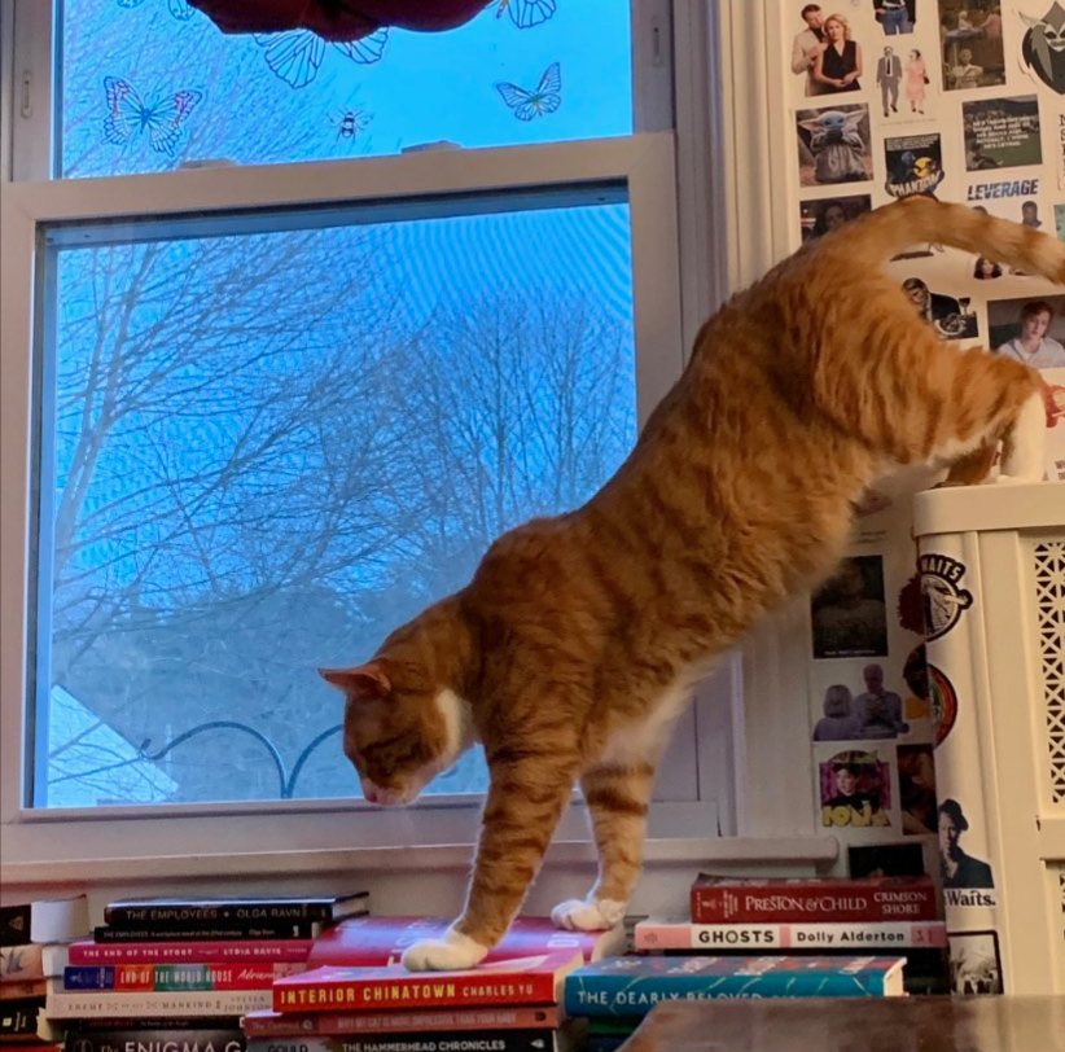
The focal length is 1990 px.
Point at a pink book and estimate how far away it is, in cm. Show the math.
Position in the image: (411, 930)
Edges: (315, 941), (623, 938)
Size in the image = sqrt((623 - 315)**2 + (941 - 938)**2) = 308 px
True size ~ 22.0 cm
Depth = focal length * true size / size in the image = 1990 * 22.0 / 308 = 142.1 cm
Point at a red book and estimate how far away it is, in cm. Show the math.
Position in the image: (399, 1022)
Edges: (241, 1025), (562, 1017)
Size in the image = sqrt((562 - 241)**2 + (1025 - 1017)**2) = 321 px
True size ~ 21.1 cm
Depth = focal length * true size / size in the image = 1990 * 21.1 / 321 = 130.8 cm
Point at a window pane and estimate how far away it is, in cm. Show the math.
Position in the image: (296, 468)
Edges: (31, 743), (606, 188)
Size in the image = sqrt((606 - 31)**2 + (743 - 188)**2) = 799 px
True size ~ 68.4 cm
Depth = focal length * true size / size in the image = 1990 * 68.4 / 799 = 170.4 cm
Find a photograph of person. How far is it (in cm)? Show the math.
Position in the image: (851, 612)
Edges: (840, 656), (864, 556)
Size in the image = sqrt((864 - 840)**2 + (656 - 556)**2) = 103 px
True size ~ 7.8 cm
Depth = focal length * true size / size in the image = 1990 * 7.8 / 103 = 150.7 cm
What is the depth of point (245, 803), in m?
1.643
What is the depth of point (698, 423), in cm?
145.4
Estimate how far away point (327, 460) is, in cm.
170.5
